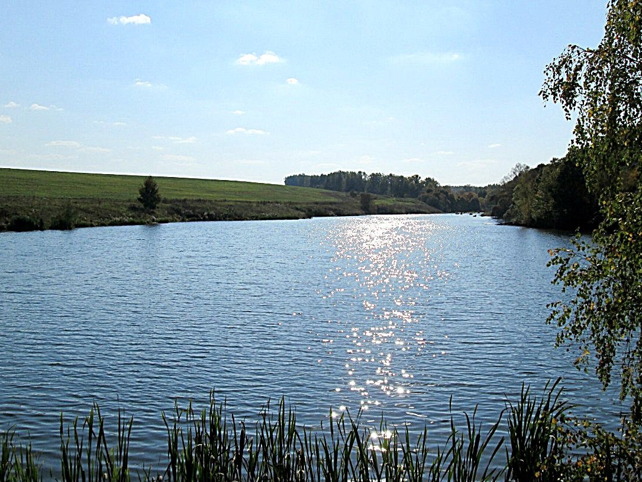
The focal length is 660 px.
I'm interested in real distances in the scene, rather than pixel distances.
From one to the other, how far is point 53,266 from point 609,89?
139 ft

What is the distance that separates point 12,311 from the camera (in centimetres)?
2837

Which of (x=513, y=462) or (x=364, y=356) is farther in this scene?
(x=364, y=356)

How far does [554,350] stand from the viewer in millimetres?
22057

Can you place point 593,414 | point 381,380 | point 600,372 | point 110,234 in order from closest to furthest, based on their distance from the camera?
point 600,372, point 593,414, point 381,380, point 110,234

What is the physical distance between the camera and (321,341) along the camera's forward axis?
77.4 ft

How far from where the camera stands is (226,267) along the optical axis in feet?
154

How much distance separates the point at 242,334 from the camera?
964 inches

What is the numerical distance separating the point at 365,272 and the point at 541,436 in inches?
1533

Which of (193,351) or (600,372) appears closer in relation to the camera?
(600,372)

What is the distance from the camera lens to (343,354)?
21.8 metres

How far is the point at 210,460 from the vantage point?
7977 mm

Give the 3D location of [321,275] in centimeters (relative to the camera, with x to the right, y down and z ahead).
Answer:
(0, 231, 4396)

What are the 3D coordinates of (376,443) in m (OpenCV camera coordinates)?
(1.15, 4.17, 13.55)

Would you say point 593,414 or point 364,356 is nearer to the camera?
point 593,414

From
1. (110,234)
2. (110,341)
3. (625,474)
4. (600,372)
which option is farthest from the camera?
(110,234)

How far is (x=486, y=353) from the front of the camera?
851 inches

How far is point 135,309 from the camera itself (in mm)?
29537

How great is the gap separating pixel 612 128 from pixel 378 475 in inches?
218

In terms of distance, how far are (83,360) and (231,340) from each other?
5.16m

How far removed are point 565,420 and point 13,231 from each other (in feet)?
262

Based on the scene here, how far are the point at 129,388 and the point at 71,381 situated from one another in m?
1.87

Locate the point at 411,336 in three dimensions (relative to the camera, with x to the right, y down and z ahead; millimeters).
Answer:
(3389, 3580, 24718)
